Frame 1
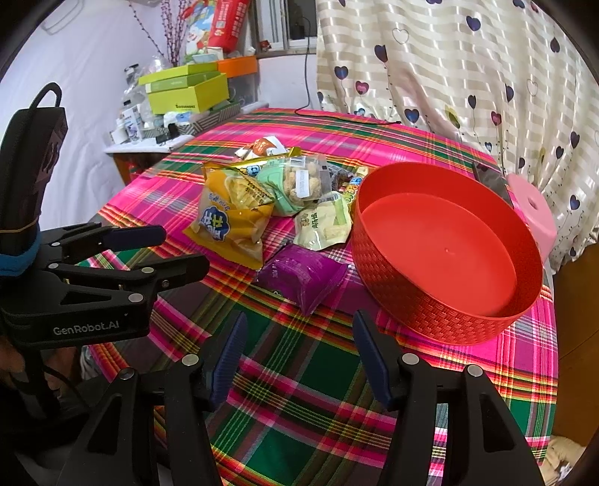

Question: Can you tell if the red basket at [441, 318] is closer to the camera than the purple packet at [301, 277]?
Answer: yes

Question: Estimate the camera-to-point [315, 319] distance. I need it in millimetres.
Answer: 180

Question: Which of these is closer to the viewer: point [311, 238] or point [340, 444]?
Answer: point [340, 444]

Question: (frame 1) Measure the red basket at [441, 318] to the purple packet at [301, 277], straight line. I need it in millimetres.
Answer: 106

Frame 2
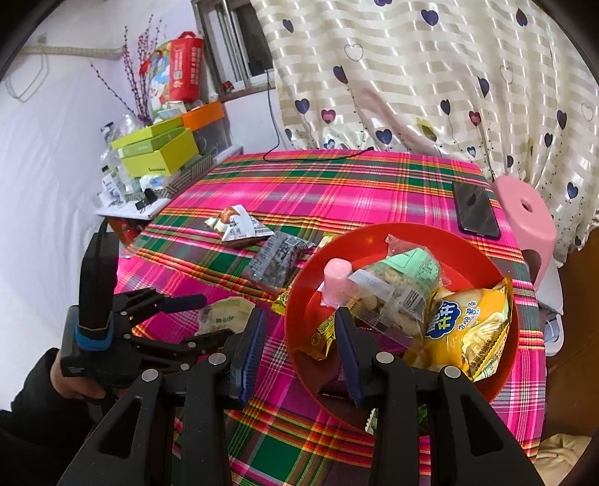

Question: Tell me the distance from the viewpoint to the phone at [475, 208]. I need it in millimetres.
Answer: 297

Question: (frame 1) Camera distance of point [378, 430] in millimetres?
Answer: 117

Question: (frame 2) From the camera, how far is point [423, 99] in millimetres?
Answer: 434

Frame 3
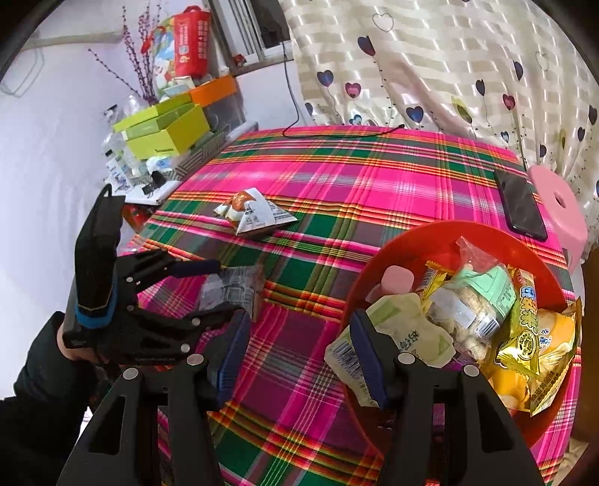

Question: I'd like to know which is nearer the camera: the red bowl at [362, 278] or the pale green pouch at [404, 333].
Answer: pale green pouch

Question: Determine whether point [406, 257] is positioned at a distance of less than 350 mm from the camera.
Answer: yes

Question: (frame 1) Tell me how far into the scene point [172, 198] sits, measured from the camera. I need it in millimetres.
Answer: 315

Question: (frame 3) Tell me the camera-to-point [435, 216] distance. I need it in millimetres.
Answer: 256

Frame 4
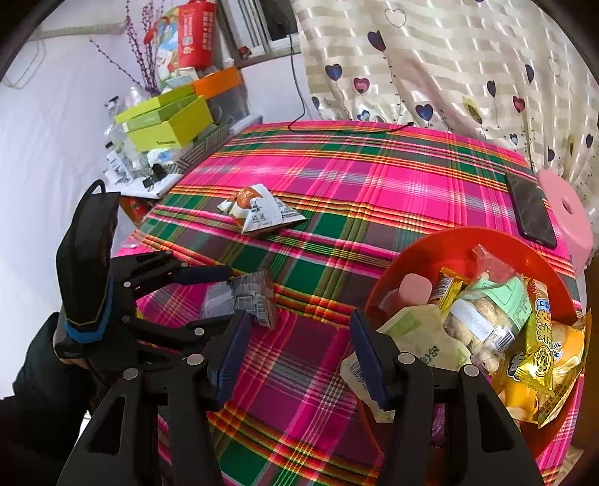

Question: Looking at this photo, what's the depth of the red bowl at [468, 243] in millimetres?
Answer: 174

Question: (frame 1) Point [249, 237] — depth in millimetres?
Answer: 212

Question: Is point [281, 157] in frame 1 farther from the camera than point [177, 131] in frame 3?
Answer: no

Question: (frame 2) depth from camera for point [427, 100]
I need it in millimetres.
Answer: 433

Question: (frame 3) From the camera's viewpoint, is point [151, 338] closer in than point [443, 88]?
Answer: yes

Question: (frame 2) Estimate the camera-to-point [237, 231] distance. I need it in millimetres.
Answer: 314

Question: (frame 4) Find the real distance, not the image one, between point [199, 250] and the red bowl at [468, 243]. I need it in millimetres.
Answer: 324

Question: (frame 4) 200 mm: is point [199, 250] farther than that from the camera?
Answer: yes

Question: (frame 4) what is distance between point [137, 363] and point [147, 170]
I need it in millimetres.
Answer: 695

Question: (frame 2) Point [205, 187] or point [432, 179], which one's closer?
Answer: point [432, 179]

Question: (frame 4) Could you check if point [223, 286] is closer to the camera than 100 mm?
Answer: no

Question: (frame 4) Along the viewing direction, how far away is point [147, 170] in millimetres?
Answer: 582

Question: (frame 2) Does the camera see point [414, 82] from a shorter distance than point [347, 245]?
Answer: no

